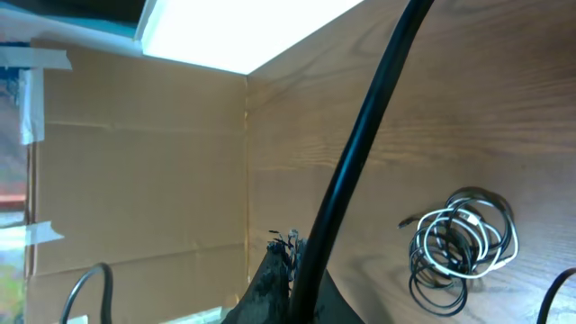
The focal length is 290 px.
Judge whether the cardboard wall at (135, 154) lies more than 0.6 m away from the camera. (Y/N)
Y
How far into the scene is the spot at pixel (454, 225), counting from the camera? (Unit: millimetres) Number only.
459
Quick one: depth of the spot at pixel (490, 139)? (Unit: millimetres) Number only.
421
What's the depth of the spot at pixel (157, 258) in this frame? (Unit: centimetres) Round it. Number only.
88
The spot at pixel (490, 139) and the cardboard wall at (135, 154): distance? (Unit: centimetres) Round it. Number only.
85
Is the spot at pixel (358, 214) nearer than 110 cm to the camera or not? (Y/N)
Y
